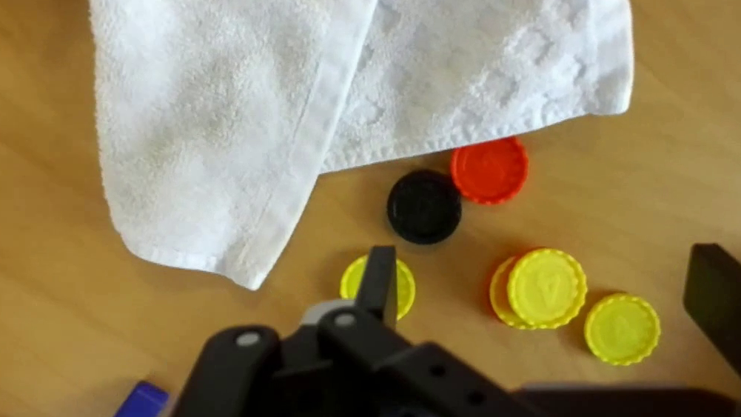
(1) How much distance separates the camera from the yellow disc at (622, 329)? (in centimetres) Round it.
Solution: 23 cm.
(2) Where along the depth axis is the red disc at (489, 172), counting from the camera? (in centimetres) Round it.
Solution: 22 cm.
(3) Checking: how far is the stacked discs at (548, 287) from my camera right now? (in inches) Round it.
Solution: 8 in.
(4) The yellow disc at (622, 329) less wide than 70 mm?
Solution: Yes.
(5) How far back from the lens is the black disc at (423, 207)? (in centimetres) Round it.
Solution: 23 cm.
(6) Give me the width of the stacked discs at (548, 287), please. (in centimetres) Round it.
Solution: 4 cm.
